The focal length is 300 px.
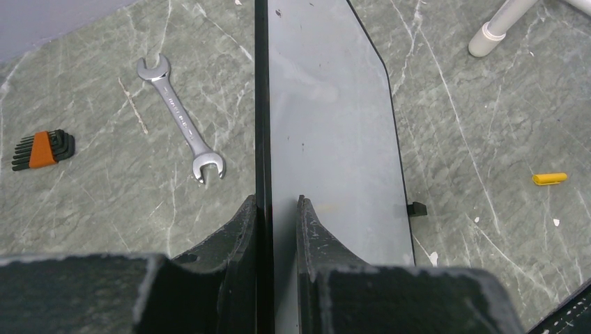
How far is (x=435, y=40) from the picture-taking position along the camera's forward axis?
0.47 metres

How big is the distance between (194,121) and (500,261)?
448 millimetres

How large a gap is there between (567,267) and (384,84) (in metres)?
0.33

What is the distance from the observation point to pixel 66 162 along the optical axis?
407 millimetres

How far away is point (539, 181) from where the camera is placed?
40.3cm

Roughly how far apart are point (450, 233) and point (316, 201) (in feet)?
0.99

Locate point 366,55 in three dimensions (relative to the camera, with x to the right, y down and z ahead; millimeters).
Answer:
(82, -130, 344)

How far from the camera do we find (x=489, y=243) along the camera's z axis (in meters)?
0.39

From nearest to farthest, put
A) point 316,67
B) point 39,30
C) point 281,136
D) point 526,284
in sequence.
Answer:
point 281,136 → point 316,67 → point 526,284 → point 39,30

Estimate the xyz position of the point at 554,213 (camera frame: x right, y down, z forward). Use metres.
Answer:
(0.348, 0.060, 0.399)

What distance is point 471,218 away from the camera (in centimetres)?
39.5

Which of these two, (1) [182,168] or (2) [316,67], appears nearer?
(2) [316,67]

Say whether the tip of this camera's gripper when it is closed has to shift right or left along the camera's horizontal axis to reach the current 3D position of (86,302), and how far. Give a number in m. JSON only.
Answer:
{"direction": "left", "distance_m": 0.016}

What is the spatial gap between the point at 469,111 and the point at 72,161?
0.57 metres

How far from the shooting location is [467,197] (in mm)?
403

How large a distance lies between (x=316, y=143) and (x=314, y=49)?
0.07 m

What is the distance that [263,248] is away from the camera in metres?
0.12

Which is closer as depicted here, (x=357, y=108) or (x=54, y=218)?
(x=357, y=108)

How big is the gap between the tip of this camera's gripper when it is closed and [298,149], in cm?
3.0

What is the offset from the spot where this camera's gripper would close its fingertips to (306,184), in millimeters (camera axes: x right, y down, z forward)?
(12, -10, 9)

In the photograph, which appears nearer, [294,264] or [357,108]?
[294,264]

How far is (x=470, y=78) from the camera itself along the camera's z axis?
17.89 inches

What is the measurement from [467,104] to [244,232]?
1.490ft

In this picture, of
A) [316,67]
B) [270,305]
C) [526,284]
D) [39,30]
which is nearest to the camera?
[270,305]

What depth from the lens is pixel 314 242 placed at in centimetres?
9.0

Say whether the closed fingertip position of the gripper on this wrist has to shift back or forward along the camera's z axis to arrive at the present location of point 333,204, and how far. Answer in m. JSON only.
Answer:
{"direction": "forward", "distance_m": 0.037}

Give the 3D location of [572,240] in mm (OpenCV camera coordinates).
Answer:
(363, 94, 389)
